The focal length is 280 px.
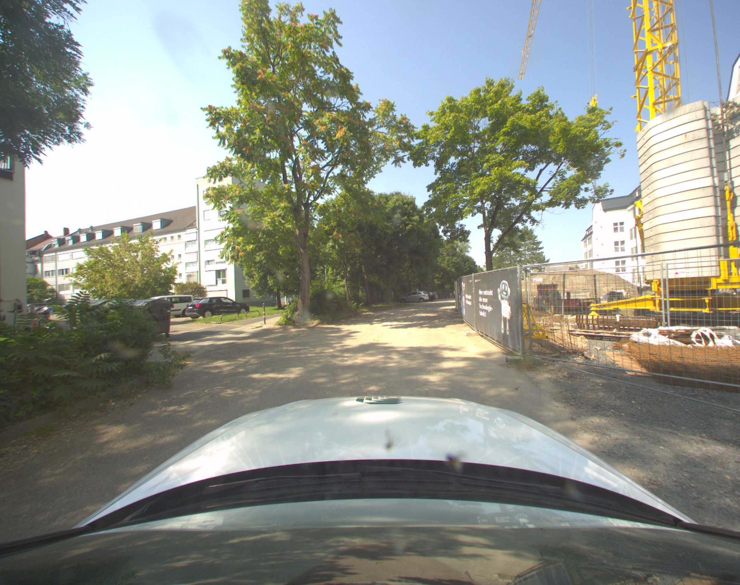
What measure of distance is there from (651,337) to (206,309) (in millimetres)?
21640

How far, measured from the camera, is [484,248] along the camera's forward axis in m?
13.6

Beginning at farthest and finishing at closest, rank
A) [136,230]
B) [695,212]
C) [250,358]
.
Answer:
[136,230], [695,212], [250,358]

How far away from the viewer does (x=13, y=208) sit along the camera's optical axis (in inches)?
530

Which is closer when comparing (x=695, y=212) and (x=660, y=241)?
(x=695, y=212)

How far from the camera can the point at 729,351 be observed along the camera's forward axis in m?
4.97

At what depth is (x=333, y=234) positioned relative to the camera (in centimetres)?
1527

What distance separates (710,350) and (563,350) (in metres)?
2.29

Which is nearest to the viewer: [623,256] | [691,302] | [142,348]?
[623,256]

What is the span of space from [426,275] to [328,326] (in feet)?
110

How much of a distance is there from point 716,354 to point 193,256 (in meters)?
51.8

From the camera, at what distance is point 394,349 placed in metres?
7.42

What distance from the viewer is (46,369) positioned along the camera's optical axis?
333 centimetres

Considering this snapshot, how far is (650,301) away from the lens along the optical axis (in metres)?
9.86

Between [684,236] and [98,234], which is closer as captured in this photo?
[684,236]

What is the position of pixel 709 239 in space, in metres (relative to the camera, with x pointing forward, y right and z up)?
(7.88, 9.50, 1.45)

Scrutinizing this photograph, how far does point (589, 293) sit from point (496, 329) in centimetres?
2848

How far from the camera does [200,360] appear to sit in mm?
6671

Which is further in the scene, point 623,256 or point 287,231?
point 287,231

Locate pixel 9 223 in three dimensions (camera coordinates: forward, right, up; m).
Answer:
(13.34, -17.61, 3.20)

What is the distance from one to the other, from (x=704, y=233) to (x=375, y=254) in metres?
17.8

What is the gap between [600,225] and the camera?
61.9 m

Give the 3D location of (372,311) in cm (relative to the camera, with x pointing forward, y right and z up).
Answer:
(2057, -21, -153)
